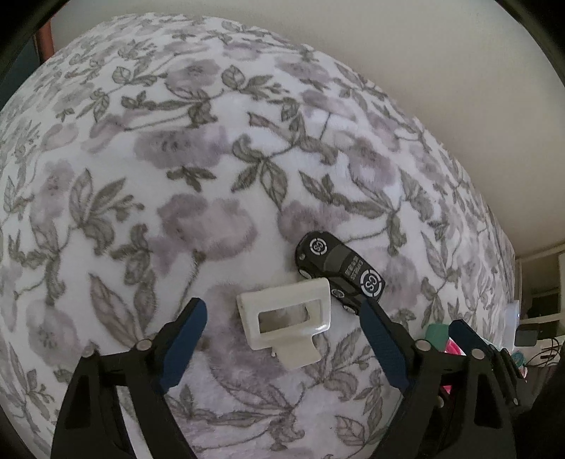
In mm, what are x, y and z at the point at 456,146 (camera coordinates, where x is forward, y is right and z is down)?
(282, 335, -184)

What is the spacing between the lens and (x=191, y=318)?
0.298 ft

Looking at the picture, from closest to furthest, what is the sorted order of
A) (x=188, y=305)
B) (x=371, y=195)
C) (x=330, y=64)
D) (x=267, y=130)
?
(x=188, y=305) → (x=267, y=130) → (x=371, y=195) → (x=330, y=64)

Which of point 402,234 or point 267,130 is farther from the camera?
point 402,234

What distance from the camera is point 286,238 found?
0.15 metres

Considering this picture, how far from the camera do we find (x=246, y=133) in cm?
15.5

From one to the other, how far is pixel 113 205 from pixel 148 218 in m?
0.03

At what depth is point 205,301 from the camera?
5.04 inches

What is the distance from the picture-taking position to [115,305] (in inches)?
4.26

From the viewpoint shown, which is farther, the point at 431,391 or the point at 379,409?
the point at 379,409

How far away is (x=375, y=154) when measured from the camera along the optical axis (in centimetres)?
18.8

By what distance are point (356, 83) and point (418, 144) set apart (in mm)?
126

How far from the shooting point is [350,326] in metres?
0.15

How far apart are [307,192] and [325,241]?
0.148ft

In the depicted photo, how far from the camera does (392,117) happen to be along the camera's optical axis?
23.8 cm

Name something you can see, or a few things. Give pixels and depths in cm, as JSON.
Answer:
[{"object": "floral blanket", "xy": [198, 184], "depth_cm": 14.4}, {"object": "small black toy car", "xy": [341, 270], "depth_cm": 13.3}]

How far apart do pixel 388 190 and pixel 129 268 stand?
0.748ft

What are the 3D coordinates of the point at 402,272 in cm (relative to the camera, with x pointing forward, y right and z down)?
(17.7, 11.2, 2.8)
